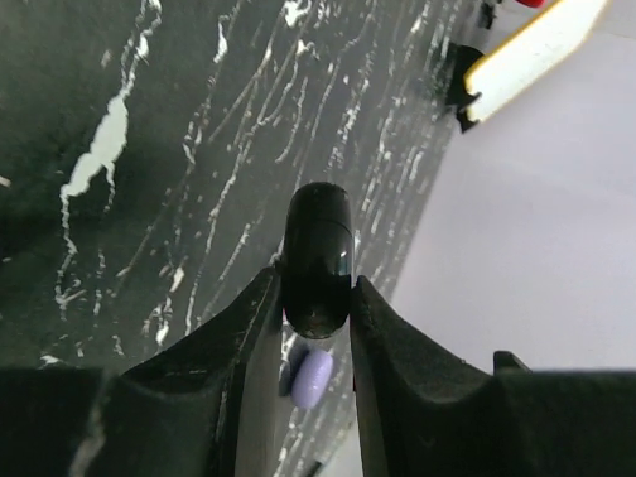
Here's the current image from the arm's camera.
Query: How much farther into the scene does the black round case seen at [318, 255] lie than the spot at pixel [112, 428]?
Options: 0.6 in | 3.8 in | 2.1 in | 1.2 in
Result: 3.8 in
Query: distance the black round case seen at [318, 255] and the spot at pixel [87, 202]
Options: 2.4 in | 4.9 in | 9.9 in | 20.0 in
Result: 2.4 in
Query: Which object has the greater depth, the spot at pixel [327, 459] or the spot at pixel [125, 120]?
Options: the spot at pixel [327, 459] | the spot at pixel [125, 120]
Result: the spot at pixel [327, 459]
Query: distance camera the spot at pixel [241, 72]
Options: 6.7 in | 13.4 in
Result: 6.7 in
